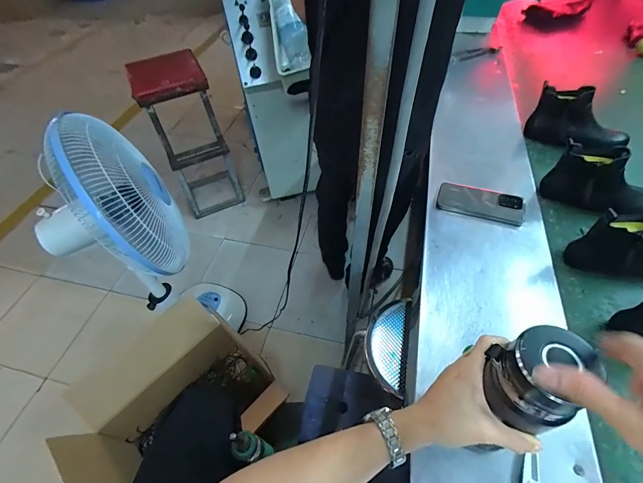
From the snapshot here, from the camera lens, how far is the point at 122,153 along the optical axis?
70.8 cm

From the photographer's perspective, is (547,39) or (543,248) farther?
(547,39)

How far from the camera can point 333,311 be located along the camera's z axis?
54.42 inches

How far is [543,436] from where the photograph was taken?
42.5cm

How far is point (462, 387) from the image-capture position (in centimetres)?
33.2

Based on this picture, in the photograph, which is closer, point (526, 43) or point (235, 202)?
point (526, 43)

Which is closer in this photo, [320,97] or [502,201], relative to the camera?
[502,201]

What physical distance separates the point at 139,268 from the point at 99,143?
385 millimetres

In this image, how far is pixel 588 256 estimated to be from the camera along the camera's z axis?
58.6 cm

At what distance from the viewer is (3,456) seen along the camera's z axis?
43.62 inches

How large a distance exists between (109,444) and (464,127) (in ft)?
4.787

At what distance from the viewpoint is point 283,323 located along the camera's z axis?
1.400m

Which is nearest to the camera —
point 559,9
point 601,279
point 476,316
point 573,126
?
point 476,316

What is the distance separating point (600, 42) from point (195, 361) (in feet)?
6.449

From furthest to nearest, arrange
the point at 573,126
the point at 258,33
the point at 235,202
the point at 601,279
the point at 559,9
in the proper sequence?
the point at 235,202 → the point at 559,9 → the point at 258,33 → the point at 573,126 → the point at 601,279

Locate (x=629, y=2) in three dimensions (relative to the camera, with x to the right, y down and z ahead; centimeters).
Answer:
(139.3, -108.3, 144.9)

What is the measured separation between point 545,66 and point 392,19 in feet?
3.809

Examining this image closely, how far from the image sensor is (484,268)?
1.958 ft

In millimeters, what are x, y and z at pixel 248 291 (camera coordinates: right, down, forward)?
(-351, 240, 1533)

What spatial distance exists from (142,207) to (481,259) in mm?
717

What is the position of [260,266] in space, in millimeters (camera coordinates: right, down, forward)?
(-299, 119, 1557)

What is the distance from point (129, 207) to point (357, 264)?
0.498m

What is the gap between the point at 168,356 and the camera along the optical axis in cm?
106.5
